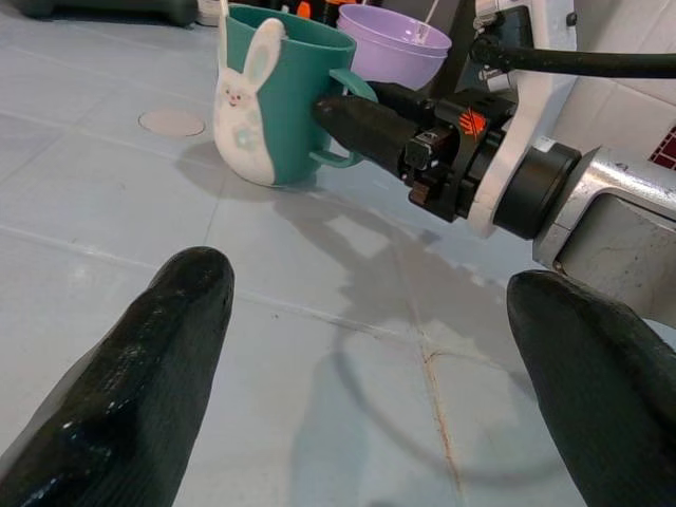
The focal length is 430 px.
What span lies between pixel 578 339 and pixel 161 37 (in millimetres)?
544

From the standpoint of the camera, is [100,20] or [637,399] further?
[100,20]

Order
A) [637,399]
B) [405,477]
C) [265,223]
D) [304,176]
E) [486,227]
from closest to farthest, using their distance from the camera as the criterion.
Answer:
[637,399], [405,477], [486,227], [265,223], [304,176]

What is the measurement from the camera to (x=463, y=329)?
21.4 cm

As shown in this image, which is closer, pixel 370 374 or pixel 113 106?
pixel 370 374

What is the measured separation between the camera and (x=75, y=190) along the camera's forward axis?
0.227 metres

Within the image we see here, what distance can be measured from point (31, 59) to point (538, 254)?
41.3 centimetres

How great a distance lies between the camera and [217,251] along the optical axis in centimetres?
9.4

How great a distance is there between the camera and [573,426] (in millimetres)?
76

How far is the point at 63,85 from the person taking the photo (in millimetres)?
327

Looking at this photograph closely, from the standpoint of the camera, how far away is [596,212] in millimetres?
167

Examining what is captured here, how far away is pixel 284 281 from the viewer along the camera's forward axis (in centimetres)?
21.0

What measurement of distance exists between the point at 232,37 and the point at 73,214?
0.121 m

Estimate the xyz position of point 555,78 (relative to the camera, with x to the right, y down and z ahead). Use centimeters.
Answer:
(8.4, -6.9, 16.6)

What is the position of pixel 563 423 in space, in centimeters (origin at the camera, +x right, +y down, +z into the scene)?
(4.2, 3.2, 7.9)

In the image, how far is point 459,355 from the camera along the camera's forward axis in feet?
0.654

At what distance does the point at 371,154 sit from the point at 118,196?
139 mm

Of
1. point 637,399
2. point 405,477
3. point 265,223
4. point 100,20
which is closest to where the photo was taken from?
point 637,399

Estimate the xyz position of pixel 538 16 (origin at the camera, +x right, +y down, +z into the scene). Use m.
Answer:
(0.081, -0.097, 0.172)

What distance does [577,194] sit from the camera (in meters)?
0.169

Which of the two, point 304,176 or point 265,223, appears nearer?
point 265,223

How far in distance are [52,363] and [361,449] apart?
0.112 m

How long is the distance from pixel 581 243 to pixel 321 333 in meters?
0.116
